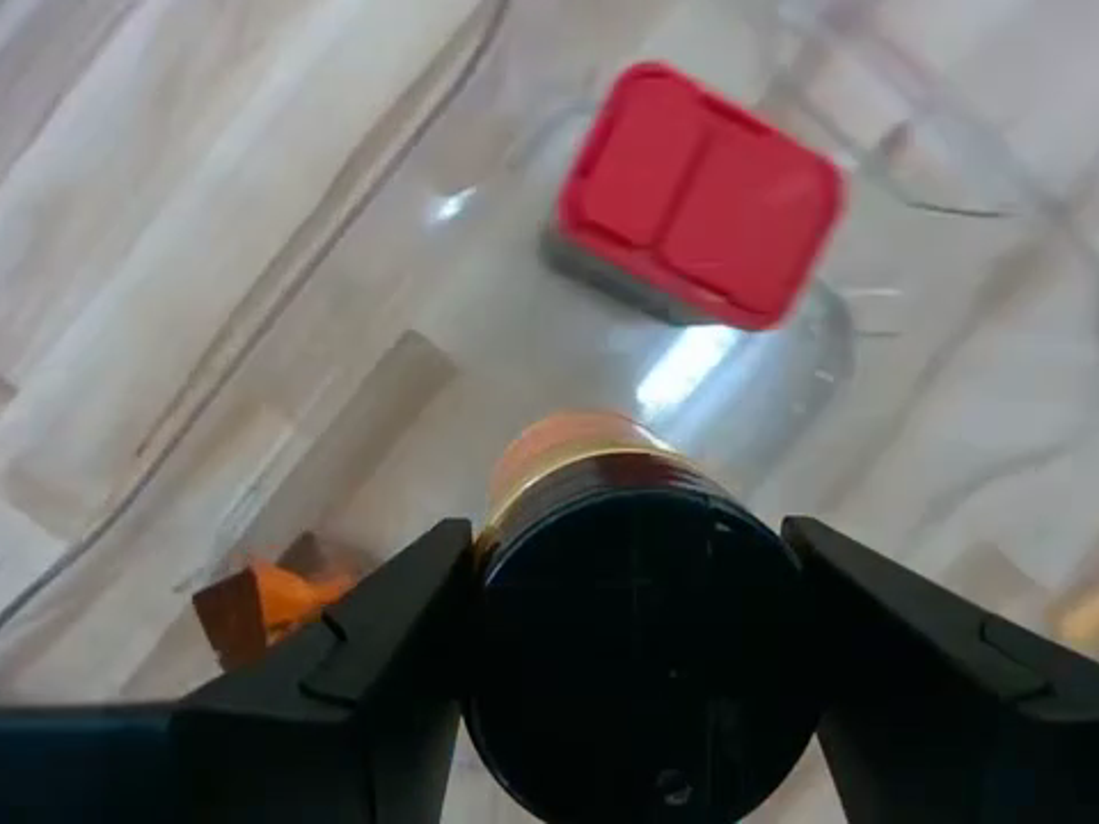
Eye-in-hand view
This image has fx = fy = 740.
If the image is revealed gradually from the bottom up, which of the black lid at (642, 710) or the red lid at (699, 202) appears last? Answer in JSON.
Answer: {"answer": "the red lid"}
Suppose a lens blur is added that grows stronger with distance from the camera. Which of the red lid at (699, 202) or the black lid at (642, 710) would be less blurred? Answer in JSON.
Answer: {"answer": "the black lid"}
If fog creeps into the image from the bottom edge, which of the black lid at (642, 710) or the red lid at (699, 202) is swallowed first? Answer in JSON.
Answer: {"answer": "the black lid"}
